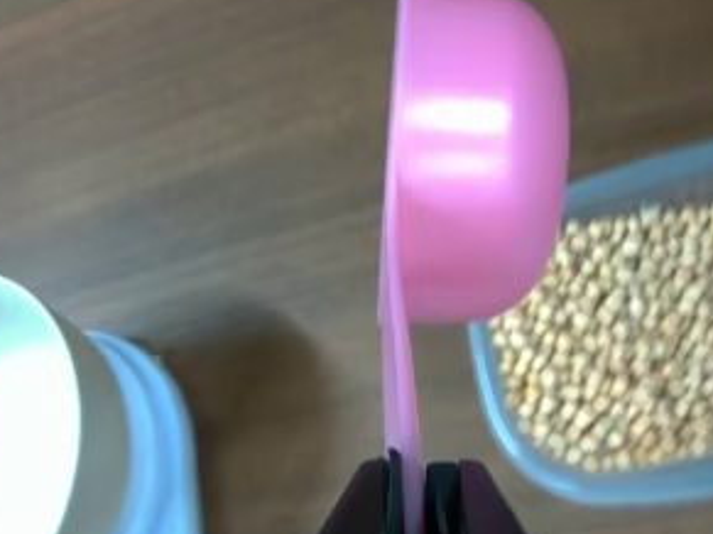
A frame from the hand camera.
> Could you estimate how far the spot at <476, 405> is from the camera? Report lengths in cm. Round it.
37
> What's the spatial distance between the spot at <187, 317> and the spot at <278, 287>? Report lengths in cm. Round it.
6
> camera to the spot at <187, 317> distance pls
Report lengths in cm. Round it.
45
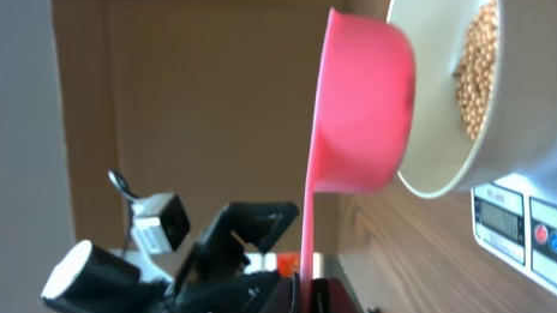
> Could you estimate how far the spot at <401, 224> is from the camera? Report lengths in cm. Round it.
57
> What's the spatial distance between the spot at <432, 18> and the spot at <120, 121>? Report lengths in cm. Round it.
92
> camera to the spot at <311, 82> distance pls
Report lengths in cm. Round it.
102
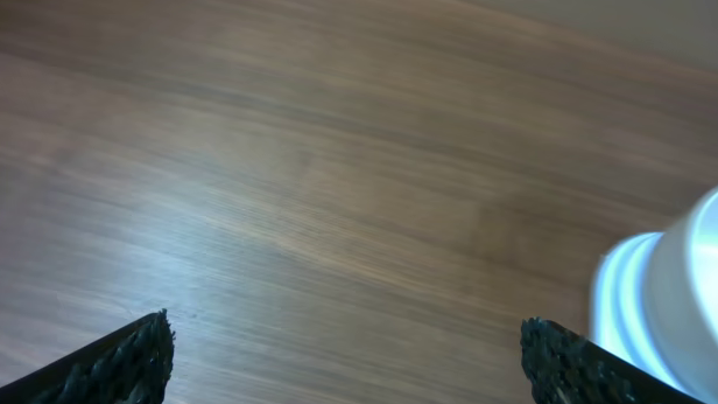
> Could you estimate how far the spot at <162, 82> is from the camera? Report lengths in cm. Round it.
37
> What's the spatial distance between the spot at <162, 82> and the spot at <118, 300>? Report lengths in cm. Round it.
21
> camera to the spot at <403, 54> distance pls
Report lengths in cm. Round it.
42
